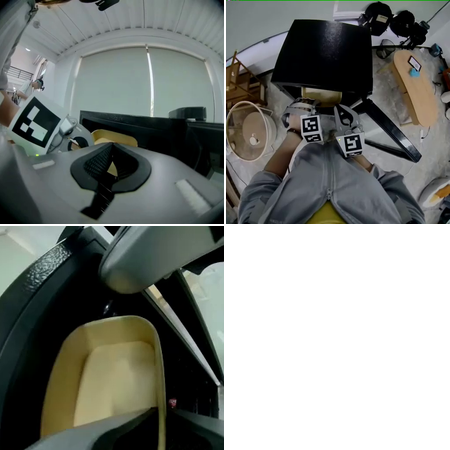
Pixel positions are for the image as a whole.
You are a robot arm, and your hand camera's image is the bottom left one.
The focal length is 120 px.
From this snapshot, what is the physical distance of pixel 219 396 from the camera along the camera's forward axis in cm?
53.9

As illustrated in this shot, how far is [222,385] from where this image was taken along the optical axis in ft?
1.753

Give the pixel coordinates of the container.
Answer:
(109,384)

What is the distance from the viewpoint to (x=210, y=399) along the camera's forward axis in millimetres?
550

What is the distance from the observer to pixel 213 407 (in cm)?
50.7
